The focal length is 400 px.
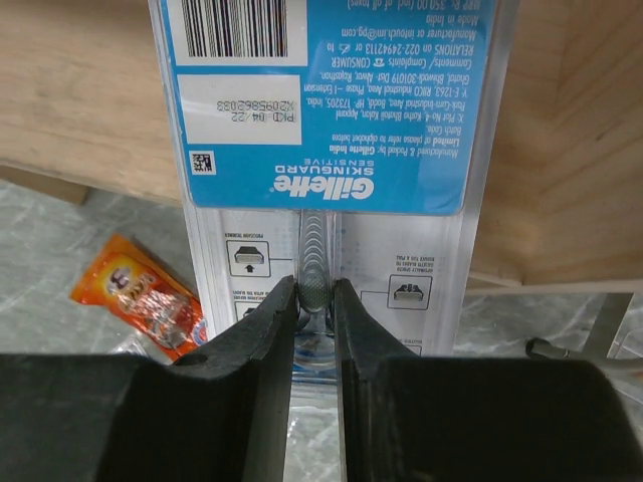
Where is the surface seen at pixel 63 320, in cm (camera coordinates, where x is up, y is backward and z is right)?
(-8.4, -40.0, -27.2)

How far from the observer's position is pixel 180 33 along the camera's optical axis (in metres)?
0.098

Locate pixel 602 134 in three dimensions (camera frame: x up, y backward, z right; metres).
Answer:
(0.038, -0.142, 0.099)

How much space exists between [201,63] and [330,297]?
8.9 centimetres

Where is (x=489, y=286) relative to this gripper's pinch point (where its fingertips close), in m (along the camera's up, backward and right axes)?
(-0.005, -0.041, 0.083)

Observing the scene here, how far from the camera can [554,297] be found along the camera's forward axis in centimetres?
38.5

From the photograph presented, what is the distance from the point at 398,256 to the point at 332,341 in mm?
49

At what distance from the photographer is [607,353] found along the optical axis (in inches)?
11.58

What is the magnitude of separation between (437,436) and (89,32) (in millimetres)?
254

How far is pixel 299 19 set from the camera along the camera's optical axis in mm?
92

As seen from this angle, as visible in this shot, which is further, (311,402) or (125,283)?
(125,283)

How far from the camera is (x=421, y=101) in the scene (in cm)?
9.9

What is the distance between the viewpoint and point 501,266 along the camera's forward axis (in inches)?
7.15

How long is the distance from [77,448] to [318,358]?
0.142 metres

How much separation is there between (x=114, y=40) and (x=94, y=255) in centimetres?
27.1

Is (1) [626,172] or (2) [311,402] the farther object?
(2) [311,402]

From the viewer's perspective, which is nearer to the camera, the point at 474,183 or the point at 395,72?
the point at 395,72

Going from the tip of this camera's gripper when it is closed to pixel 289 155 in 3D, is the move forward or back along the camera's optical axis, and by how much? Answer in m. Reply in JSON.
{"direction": "back", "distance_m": 0.040}

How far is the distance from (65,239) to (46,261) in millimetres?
30

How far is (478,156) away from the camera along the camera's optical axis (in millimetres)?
121

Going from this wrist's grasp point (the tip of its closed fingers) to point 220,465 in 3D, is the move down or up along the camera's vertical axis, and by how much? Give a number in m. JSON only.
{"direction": "down", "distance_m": 0.016}

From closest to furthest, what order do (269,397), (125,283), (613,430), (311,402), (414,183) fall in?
1. (613,430)
2. (269,397)
3. (414,183)
4. (311,402)
5. (125,283)

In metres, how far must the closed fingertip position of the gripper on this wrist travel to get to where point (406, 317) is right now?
0.038

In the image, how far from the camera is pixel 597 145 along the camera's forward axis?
14.4cm

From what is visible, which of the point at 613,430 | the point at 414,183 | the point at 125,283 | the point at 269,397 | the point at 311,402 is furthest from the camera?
the point at 125,283

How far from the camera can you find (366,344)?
0.274 feet

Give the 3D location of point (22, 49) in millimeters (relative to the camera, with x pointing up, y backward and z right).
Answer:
(99, -206, -161)
